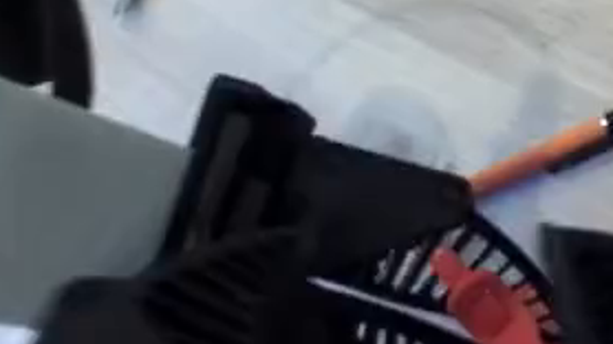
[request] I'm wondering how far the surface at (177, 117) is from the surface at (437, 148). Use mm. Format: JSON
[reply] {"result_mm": 184}
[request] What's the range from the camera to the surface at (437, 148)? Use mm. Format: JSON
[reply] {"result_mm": 390}
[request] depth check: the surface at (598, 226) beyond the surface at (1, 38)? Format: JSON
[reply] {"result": true}
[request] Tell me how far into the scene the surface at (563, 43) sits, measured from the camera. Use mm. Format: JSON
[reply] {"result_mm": 368}
